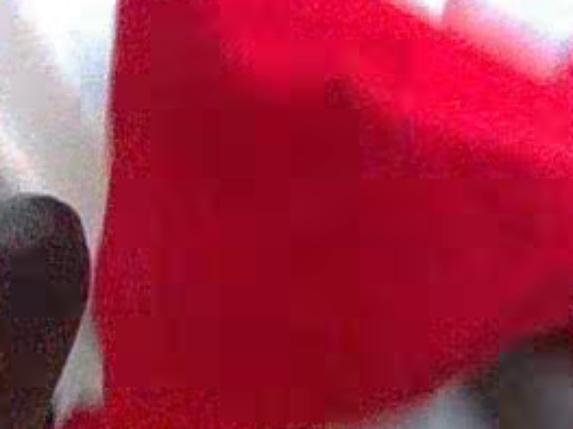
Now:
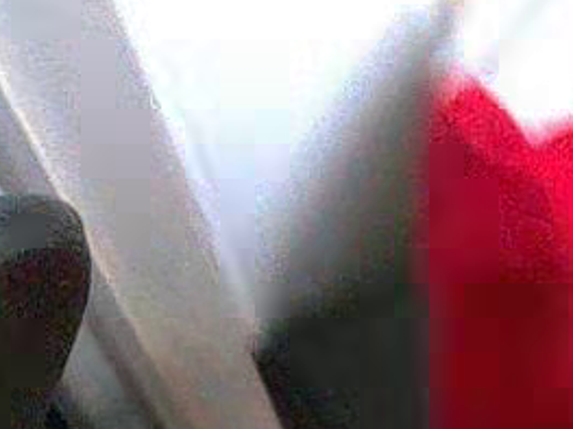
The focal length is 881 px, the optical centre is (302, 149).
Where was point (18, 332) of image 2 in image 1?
on the gripper
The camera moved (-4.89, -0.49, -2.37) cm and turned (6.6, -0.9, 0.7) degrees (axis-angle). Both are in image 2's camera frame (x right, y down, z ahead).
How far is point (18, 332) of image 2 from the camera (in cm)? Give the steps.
In image 1: it moves with the camera, so can't triangulate
Estimated depth ~ 8.2 cm
